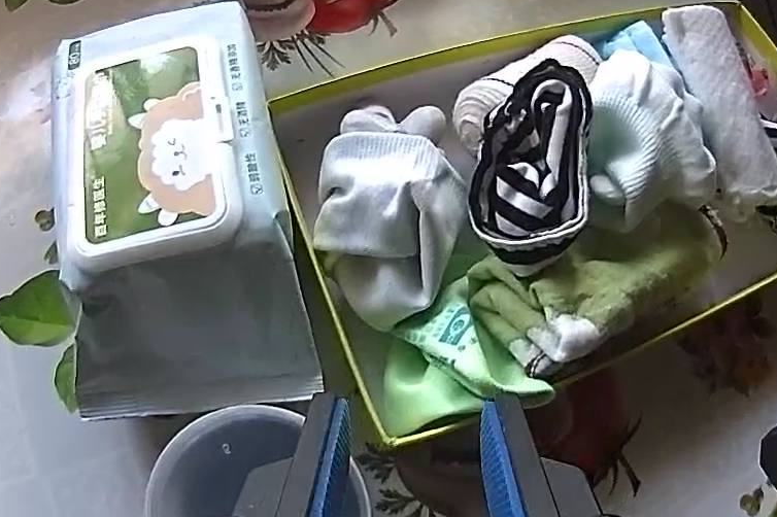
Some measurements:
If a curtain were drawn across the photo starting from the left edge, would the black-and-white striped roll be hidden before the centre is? no
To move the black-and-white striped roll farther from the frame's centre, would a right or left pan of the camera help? left
